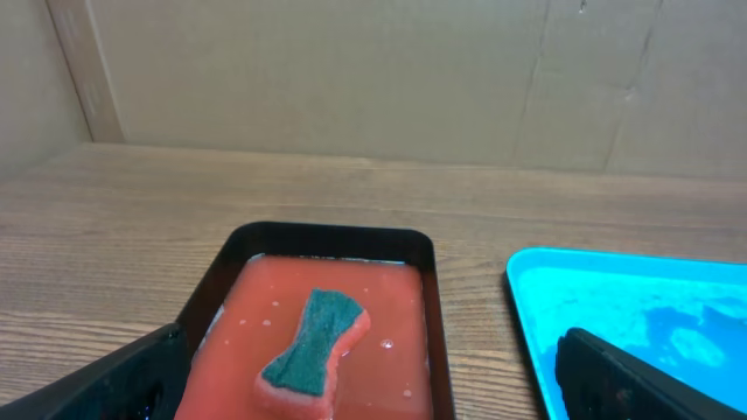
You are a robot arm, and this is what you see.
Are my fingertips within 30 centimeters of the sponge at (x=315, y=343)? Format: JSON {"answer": true}
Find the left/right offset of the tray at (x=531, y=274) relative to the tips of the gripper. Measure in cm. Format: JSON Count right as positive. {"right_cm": 15.4}
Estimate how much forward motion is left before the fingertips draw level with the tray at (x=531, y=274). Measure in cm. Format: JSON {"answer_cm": 23.5}
